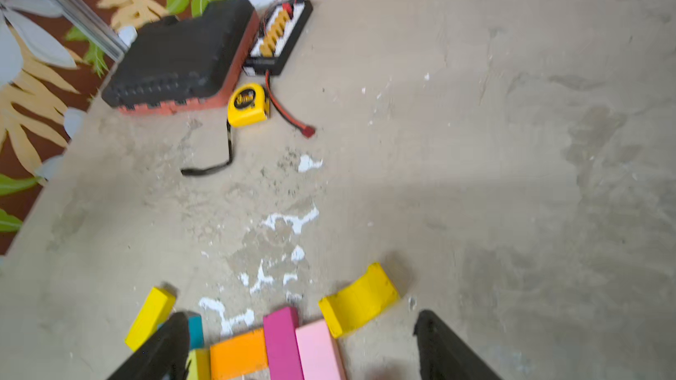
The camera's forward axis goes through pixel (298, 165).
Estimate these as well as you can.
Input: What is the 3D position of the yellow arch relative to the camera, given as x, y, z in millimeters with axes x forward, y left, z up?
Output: [232, -49, -104]
